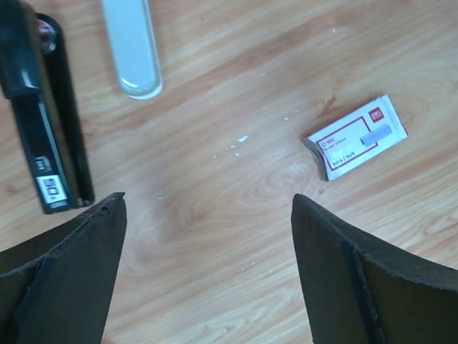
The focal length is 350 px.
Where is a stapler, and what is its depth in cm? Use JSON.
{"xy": [36, 107], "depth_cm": 22.5}
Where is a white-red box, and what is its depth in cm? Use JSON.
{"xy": [356, 135], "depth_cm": 27.2}
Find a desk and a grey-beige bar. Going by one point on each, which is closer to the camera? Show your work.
Desk: at (226, 285), depth ~ 27.9 cm
Grey-beige bar: at (129, 30), depth ~ 23.3 cm
Compare the depths: 23.3 < 27.9
Closer to the camera: grey-beige bar
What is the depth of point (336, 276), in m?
0.097
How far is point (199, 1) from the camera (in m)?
0.278
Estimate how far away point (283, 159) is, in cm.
28.2
